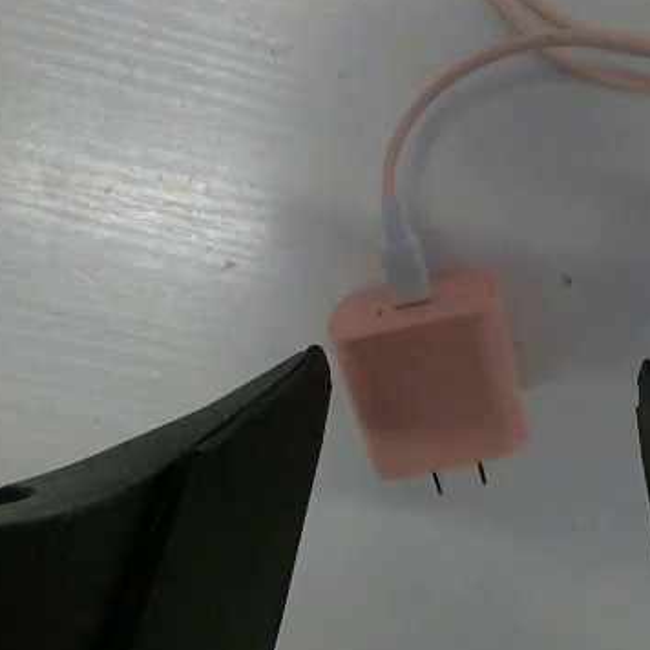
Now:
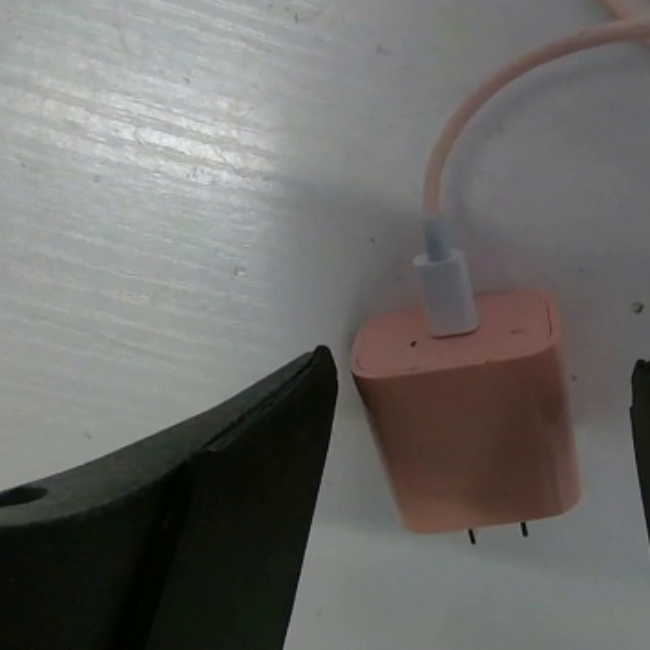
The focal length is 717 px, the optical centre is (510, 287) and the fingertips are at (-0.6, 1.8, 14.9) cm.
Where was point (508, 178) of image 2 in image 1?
[451, 174]
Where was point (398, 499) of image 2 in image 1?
[370, 443]
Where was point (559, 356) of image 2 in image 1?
[499, 312]
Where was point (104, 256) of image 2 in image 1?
[113, 255]
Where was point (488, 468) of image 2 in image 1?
[446, 410]
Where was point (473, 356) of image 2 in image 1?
[430, 317]
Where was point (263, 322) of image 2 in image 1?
[253, 310]
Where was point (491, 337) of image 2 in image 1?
[444, 303]
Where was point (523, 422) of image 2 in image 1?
[474, 370]
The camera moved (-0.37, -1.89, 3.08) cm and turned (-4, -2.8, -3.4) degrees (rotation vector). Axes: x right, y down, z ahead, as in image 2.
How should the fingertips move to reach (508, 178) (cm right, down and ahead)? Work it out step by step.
Match in image 1: (451, 174)
Lens distortion: small
Corrected for the turn = (451, 174) rotated by (4, 2.8, 3.4) degrees = (494, 120)
Shift in y = 120 - 178 = -58 px
Pixels from centre = 120 - 287 = -167 px
Depth = (focal length * move down - pixels from centre * move ahead) / shift = (717 * (-1.89) - (-167) * 3.08) / (-58) = (-1355.13 - (-514.36)) / (-58) = -840.77 / (-58) = 14.5 cm
Right of the camera = (x - centre x) * depth / focal length = (508 - 510) * 14.5 / 717 = 0.0 cm
Down from the camera = (y - centre y) * depth / focal length = (178 - 287) * 14.5 / 717 = -2.2 cm
Offset = (right, down, depth) - fingertips = (0.0, -2.2, 14.5) - (-0.6, 1.8, 14.9) = (0.6, -4.0, -0.4) cm
Would closing now pinch that exact spot? no
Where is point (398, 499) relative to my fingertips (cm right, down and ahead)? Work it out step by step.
Match in image 1: (370, 443)
Lens distortion: small
Corrected for the turn = (370, 443) rotated by (4, 2.8, 3.4) degrees = (400, 383)
Shift in y = 383 - 499 = -116 px
Pixels from centre = 383 - 287 = 96 px
Depth = (focal length * move down - pixels from centre * move ahead) / shift = (717 * (-1.89) - 96 * 3.08) / (-116) = (-1355.13 - 295.68) / (-116) = -1650.81 / (-116) = 14.2 cm
Right of the camera = (x - centre x) * depth / focal length = (398 - 510) * 14.2 / 717 = -2.2 cm
Down from the camera = (y - centre y) * depth / focal length = (499 - 287) * 14.2 / 717 = 4.2 cm
Offset = (right, down, depth) - fingertips = (-2.2, 4.2, 14.2) - (-0.6, 1.8, 14.9) = (-1.6, 2.4, -0.7) cm
Would closing now pinch that exact spot? maybe
